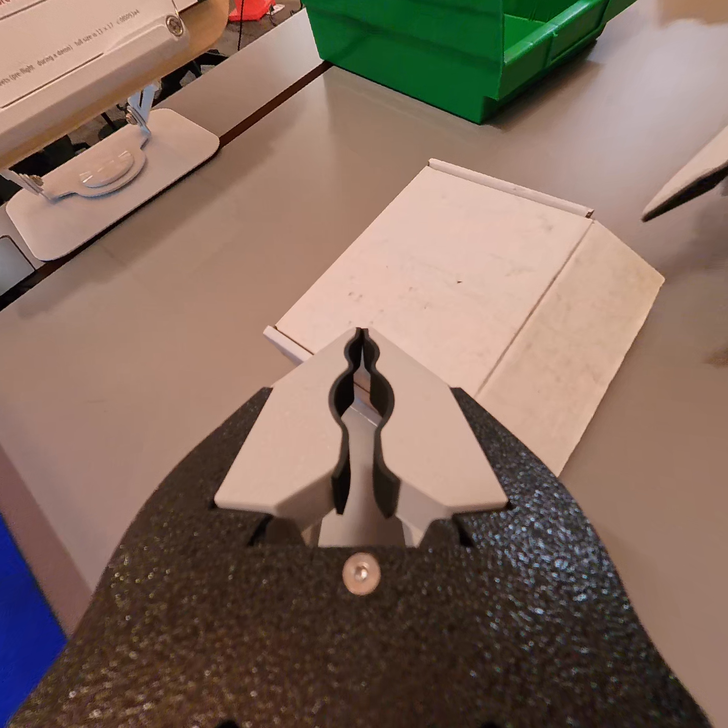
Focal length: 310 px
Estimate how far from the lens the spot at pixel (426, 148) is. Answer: 29.2 cm
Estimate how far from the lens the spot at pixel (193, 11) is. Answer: 25.1 cm
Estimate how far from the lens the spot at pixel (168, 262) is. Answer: 27.8 cm
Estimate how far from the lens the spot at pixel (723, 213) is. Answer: 21.2 cm
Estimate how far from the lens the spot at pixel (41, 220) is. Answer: 33.1 cm
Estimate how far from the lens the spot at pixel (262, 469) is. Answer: 7.1 cm
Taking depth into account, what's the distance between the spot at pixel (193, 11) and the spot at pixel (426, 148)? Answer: 22.0 cm
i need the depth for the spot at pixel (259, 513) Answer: 6.3 cm
